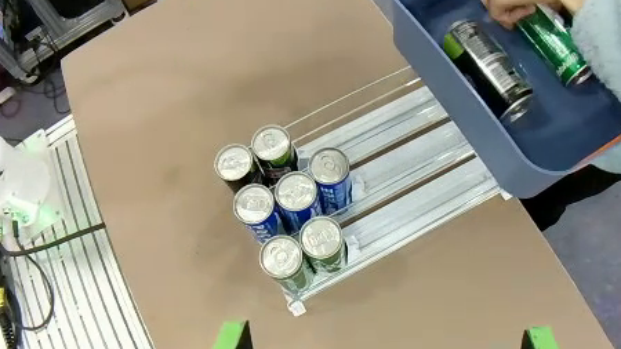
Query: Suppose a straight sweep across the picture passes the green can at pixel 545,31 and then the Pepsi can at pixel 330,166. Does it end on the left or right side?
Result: left
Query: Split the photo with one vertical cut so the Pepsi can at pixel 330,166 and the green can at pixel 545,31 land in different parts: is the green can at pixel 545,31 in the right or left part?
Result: right
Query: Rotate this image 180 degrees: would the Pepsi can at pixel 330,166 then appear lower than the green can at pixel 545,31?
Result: no
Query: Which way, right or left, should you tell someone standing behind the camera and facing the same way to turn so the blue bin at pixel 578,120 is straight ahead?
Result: right
